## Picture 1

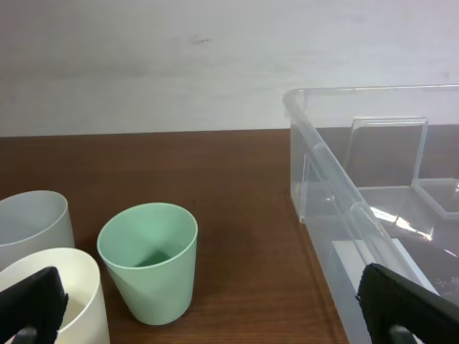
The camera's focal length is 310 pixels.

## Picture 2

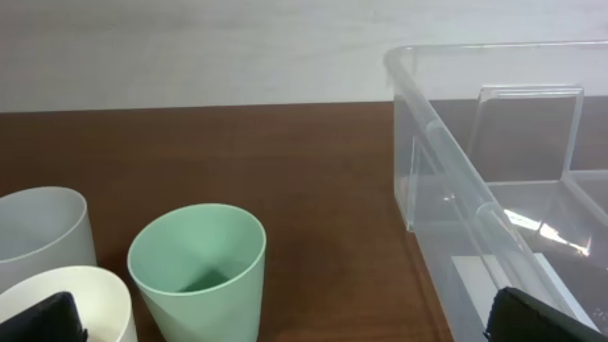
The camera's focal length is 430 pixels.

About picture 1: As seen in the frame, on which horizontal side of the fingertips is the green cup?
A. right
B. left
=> B.
